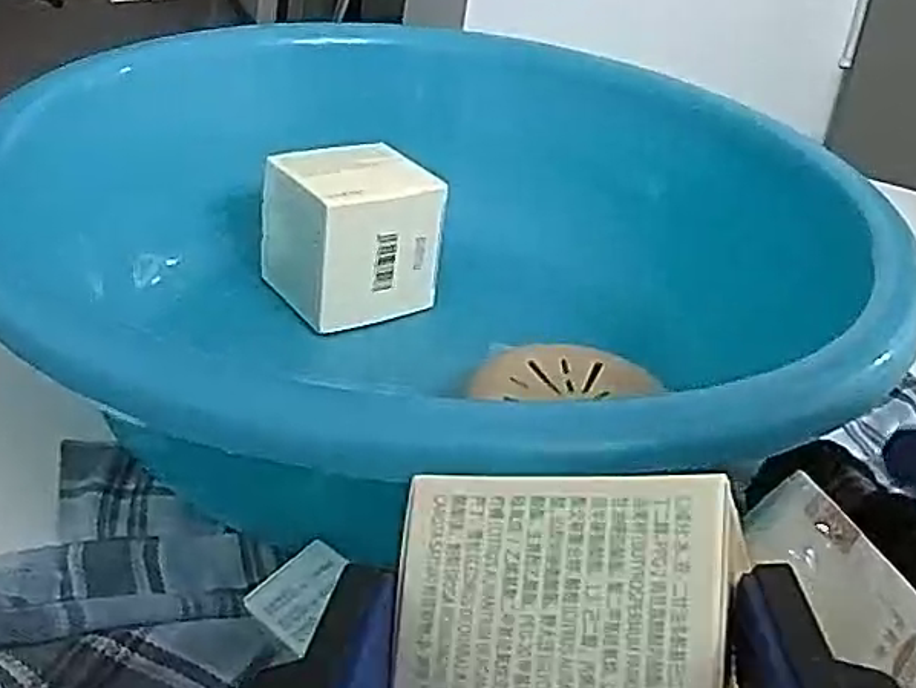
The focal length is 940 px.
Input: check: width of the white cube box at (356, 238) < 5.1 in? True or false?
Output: True.
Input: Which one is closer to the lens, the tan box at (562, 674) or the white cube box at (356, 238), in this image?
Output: tan box
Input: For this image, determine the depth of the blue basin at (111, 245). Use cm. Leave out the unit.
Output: 34.7
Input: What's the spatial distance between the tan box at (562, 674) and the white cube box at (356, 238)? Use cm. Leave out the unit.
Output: 28.3
